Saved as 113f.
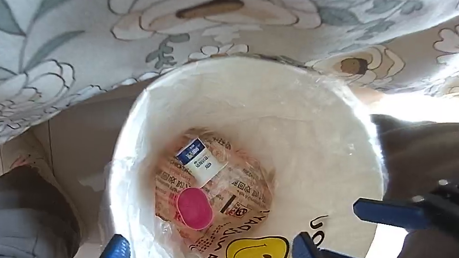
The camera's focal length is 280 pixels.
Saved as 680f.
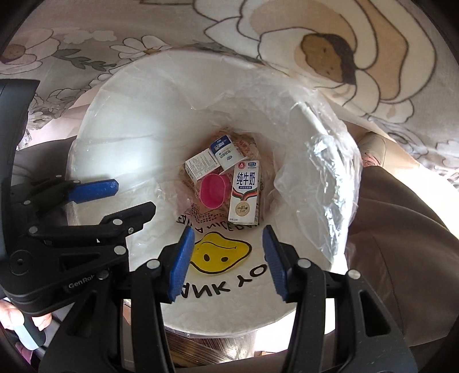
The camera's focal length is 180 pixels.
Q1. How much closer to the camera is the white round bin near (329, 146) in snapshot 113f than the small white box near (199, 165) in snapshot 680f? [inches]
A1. 2 inches

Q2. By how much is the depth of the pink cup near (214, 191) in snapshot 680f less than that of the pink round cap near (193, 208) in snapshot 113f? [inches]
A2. 4 inches

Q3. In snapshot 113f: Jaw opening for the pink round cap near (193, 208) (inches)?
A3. About 2 inches

